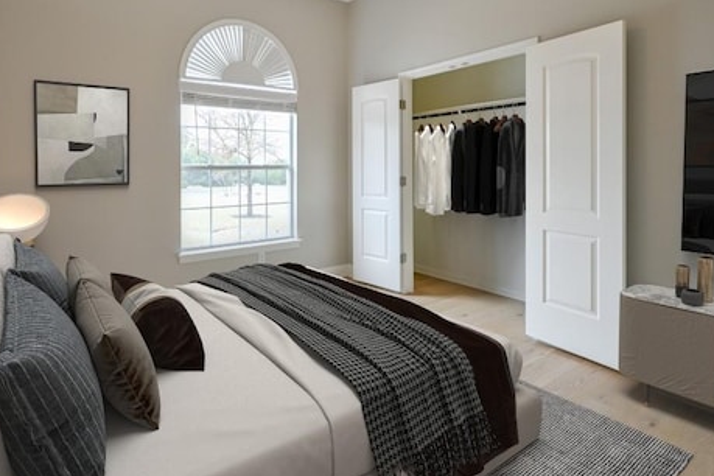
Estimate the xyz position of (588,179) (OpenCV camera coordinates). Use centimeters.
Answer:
(140, -37, 274)

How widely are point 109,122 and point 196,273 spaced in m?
1.44

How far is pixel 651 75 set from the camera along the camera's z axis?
256cm

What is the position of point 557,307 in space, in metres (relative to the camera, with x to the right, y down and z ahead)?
(1.30, 0.44, 3.01)

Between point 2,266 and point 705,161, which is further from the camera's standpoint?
point 705,161

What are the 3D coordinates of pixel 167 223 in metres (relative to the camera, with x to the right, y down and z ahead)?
(-1.62, -0.13, 3.55)

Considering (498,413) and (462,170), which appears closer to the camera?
(498,413)

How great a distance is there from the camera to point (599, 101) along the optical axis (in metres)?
2.63

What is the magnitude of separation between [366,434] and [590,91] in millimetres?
2407

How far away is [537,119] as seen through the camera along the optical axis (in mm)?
2964

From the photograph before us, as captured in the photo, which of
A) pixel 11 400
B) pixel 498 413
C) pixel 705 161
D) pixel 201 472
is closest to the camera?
pixel 11 400

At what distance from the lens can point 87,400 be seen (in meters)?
0.97

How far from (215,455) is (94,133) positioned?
9.54 ft

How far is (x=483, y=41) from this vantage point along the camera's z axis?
3.37 meters

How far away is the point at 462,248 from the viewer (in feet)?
15.3

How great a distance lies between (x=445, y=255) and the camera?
15.9 ft

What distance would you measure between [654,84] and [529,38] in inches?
34.8

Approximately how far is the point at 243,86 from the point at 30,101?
167cm

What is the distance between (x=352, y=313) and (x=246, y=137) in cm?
265

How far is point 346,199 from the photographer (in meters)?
4.79

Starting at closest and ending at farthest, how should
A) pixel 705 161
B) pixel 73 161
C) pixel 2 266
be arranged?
pixel 2 266 < pixel 705 161 < pixel 73 161

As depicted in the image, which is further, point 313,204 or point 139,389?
point 313,204

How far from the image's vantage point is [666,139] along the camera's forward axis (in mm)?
2542
